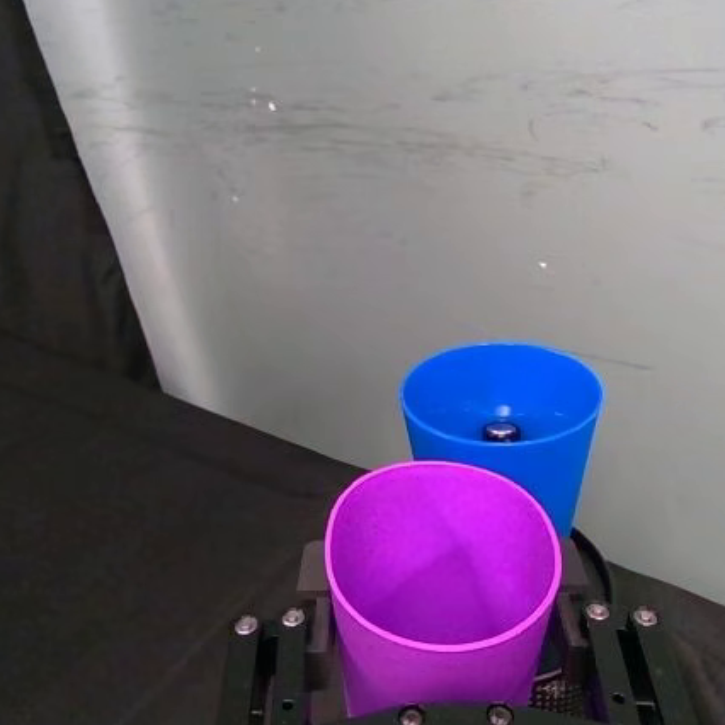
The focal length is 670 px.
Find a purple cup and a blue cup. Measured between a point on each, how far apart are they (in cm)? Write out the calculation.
Purple cup: at (443, 557), depth ~ 16.0 cm
Blue cup: at (472, 395), depth ~ 24.6 cm
Difference across the image ~ 3.7 cm
Depth difference = 24.6 - 16.0 = 8.6 cm
Total distance = sqrt(difference across the image**2 + depth difference**2) = sqrt(3.7**2 + 8.6**2) = 9.4 cm
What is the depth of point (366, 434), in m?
0.933
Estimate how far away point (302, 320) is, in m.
0.893
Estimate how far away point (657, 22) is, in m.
0.511
